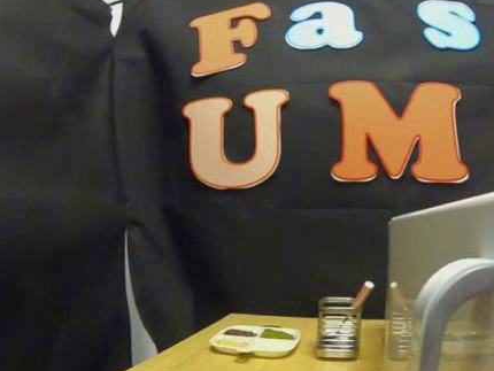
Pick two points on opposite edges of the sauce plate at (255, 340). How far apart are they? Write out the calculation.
Real size ≈ 17.0 cm
Edge pixels: (209, 341), (300, 341)
Size in pixels = 300 − 209 = 91 px
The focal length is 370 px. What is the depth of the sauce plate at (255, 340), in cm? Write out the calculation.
Depth = focal length × real size ÷ size in pixels = 370 × 17.0 ÷ 91 = 69.1 cm
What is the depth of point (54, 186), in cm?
79.7
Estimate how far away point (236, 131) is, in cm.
97.7
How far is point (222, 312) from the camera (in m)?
1.079
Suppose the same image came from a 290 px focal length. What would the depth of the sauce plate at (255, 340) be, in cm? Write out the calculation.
Depth = focal length × real size ÷ size in pixels = 290 × 17.0 ÷ 91 = 54.2 cm
